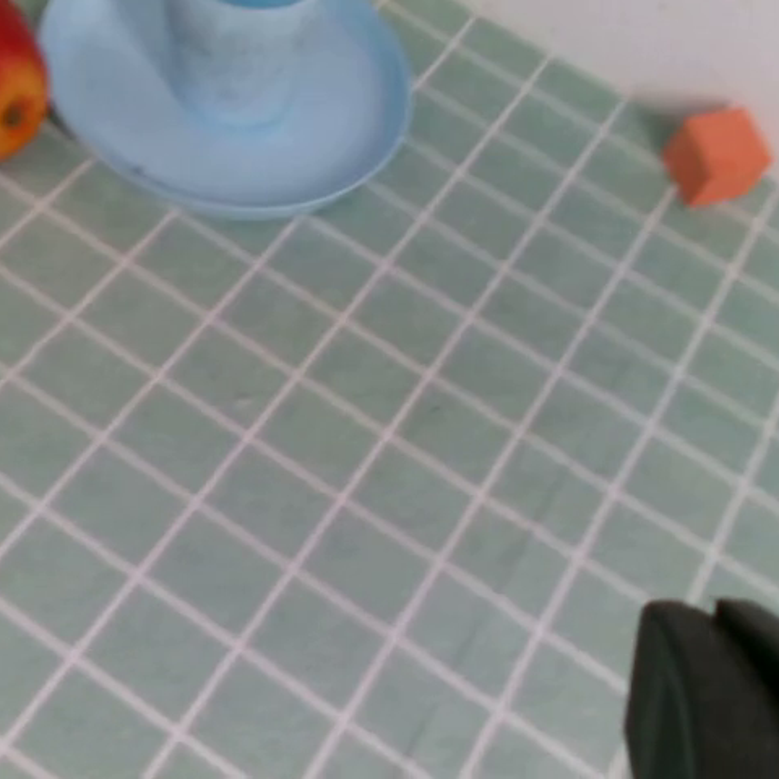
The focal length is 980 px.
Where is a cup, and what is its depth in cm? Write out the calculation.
Position in the image: (234, 47)
Endpoints: (171, 64), (299, 64)
Size in the image = 299 - 171 = 128 px
Real size ≈ 6.4 cm
Depth = focal length · real size / size in the image = 980 · 6.4 / 128 = 49.0 cm
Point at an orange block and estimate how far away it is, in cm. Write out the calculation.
Position in the image: (718, 154)
Endpoints: (696, 116), (736, 196)
Size in the image = √((736 - 696)² + (196 - 116)²) = 89 px
Real size ≈ 5.0 cm
Depth = focal length · real size / size in the image = 980 · 5.0 / 89 = 55.1 cm
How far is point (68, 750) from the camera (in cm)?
35.5
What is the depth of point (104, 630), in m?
0.377
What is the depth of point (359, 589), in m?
0.401
